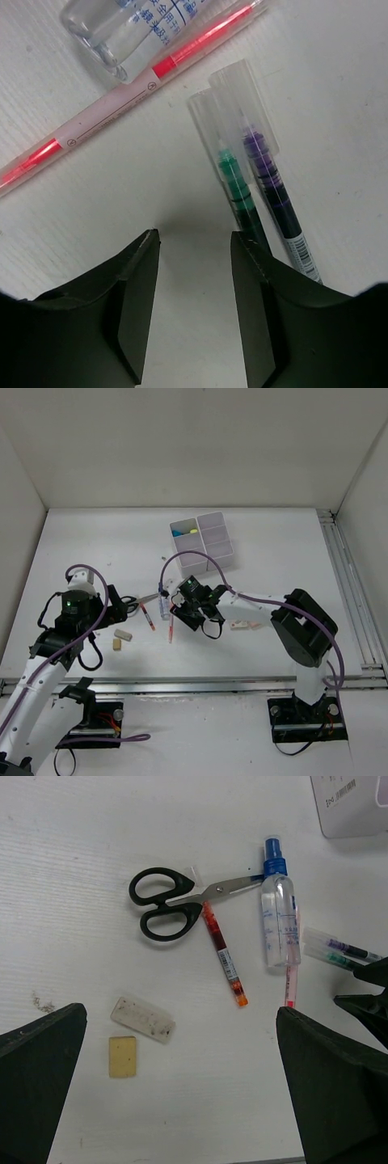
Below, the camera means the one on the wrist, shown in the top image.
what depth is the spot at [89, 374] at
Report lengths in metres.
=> Approx. 0.063 meters.
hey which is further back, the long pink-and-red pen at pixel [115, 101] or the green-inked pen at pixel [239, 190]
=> The green-inked pen.
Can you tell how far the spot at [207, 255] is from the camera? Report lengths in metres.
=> Approx. 0.159 meters.
